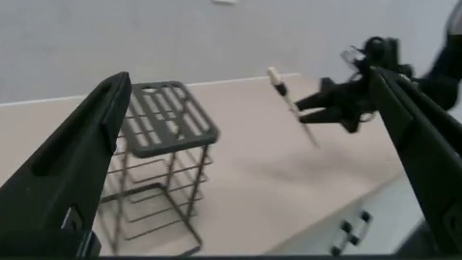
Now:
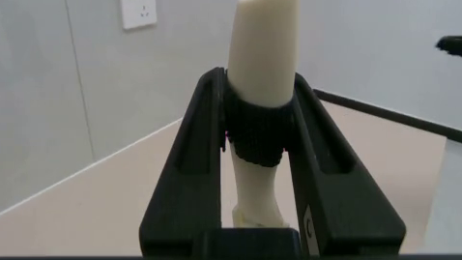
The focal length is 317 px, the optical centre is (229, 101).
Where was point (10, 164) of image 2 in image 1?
[123, 67]
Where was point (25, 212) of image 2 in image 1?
hidden
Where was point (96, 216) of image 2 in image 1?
hidden
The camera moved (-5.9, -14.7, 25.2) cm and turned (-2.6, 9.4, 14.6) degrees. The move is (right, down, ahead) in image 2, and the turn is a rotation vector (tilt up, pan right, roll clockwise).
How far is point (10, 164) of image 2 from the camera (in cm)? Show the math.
Match in image 1: (123, 67)
Lens distortion: small
Without the rotation = (123, 67) rotated by (2.6, -9.4, -14.6) degrees = (54, 86)
Parallax in y = 86 − 164 = -78 px
Pixels from centre = 86 − 101 = -15 px
Depth = (focal length × move down − pixels from centre × move ahead) ÷ parallax = (317 × (-14.7) − (-15) × 25.2) ÷ (-78) = (-4659.9 − (-378)) ÷ (-78) = -4281.9 ÷ (-78) = 54.9 cm
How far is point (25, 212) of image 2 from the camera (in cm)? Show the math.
Match in image 1: hidden, so can't triangulate
Estimated depth ≈ 57.0 cm
